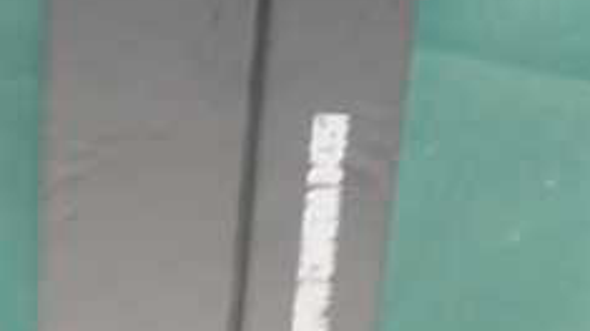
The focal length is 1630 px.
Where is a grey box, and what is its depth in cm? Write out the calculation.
Position in the image: (239, 146)
Edge pixels: (40, 152), (394, 161)
Apparent size = √((394 - 40)² + (161 - 152)²) = 354 px
Actual size ≈ 5.1 cm
Depth = focal length · actual size / apparent size = 1630 · 5.1 / 354 = 23.5 cm
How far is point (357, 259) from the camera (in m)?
0.239
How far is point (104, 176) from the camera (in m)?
0.237
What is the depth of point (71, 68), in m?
0.231
